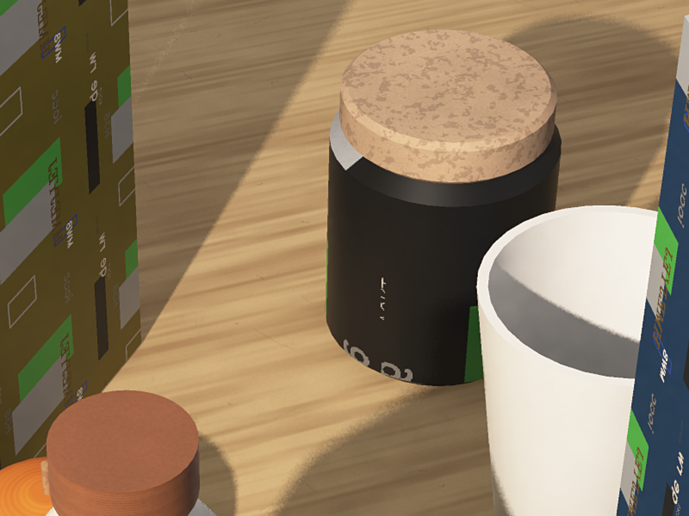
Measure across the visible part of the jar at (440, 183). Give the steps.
Real size ≈ 11.3 cm
Edges: (421, 384), (456, 30)
Size in the image = √((456 - 421)² + (384 - 30)²) = 356 px
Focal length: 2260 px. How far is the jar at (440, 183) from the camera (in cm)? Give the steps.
Distance = focal length × real size / size in the image = 2260 × 11.3 / 356 = 71.7 cm
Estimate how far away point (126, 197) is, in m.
0.697
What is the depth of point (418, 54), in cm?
70.5
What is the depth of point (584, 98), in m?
0.861
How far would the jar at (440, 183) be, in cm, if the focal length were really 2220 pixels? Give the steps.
Distance = focal length × real size / size in the image = 2220 × 11.3 / 356 = 70.5 cm
